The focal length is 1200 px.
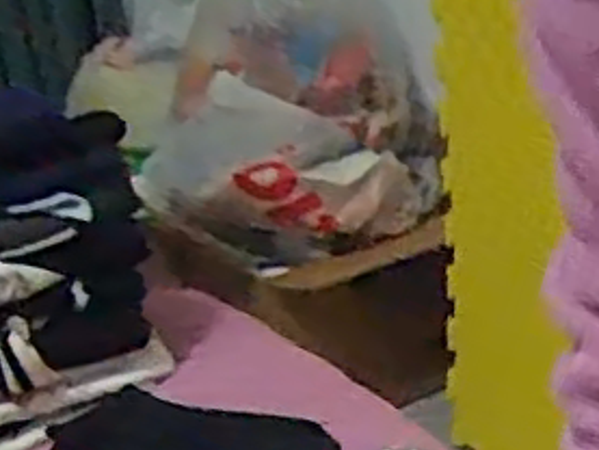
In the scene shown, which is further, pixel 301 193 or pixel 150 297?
pixel 301 193

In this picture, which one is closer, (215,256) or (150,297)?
(150,297)

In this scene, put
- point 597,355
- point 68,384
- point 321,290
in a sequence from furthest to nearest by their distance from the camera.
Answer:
1. point 321,290
2. point 68,384
3. point 597,355

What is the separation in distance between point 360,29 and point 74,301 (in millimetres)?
987

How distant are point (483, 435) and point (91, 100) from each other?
81.2cm

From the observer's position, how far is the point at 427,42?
6.244ft

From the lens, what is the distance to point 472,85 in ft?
5.39

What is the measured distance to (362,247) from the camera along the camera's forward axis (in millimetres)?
1761

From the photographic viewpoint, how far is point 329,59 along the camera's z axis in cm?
181.1

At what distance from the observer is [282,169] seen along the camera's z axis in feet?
5.83

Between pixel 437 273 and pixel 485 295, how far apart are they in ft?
0.33

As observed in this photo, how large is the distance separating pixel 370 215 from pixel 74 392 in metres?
0.90

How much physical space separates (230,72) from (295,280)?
12.56 inches

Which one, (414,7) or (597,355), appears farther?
(414,7)

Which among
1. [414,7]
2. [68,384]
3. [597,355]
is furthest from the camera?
[414,7]

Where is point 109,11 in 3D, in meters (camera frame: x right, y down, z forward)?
(-0.344, -0.387, 2.273)

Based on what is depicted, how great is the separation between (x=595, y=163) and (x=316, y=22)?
1544mm

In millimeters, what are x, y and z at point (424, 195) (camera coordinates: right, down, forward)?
(189, -44, 1812)

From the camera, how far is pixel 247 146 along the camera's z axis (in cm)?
178.7

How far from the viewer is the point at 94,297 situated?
970mm

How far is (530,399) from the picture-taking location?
1.69 m

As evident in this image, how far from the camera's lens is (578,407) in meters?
0.33

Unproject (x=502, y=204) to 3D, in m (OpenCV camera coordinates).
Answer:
(0.289, -0.030, 1.705)
